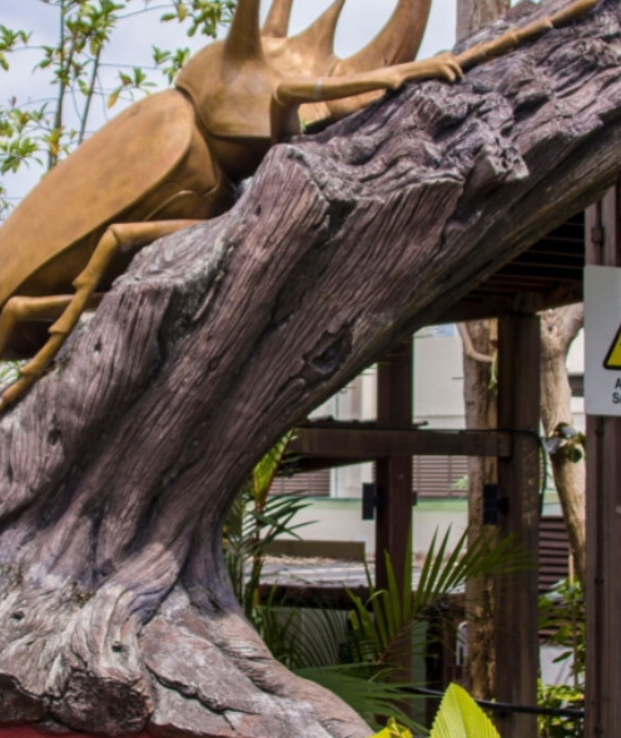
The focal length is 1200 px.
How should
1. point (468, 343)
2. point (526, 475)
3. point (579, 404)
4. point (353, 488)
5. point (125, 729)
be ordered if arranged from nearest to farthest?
point (125, 729) < point (526, 475) < point (468, 343) < point (579, 404) < point (353, 488)

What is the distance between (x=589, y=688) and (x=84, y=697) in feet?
6.66

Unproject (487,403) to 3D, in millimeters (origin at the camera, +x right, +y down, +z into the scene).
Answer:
(1188, 234, 8180)

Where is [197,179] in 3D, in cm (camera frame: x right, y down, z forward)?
(-38, -63, 401)

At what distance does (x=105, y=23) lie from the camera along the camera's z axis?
795cm

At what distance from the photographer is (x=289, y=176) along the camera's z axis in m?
3.60

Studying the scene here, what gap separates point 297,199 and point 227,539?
252 centimetres

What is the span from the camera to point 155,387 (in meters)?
3.75

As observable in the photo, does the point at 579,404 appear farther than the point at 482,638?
Yes

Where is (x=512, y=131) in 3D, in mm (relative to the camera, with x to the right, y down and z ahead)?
(624, -734, 3810)

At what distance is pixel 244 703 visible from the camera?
140 inches

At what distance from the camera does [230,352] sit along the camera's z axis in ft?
12.2

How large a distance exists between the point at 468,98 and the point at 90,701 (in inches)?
84.8

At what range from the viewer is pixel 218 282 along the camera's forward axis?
145 inches

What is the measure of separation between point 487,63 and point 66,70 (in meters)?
4.78

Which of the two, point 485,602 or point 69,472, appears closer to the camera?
point 69,472

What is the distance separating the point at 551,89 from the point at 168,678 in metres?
2.19

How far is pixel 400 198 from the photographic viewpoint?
3645mm

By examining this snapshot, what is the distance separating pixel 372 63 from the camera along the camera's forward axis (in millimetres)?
4010

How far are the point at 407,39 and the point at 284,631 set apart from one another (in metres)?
2.70

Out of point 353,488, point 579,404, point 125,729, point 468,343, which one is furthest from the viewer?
point 353,488

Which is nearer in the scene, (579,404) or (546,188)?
(546,188)

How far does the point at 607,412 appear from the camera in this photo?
444 centimetres
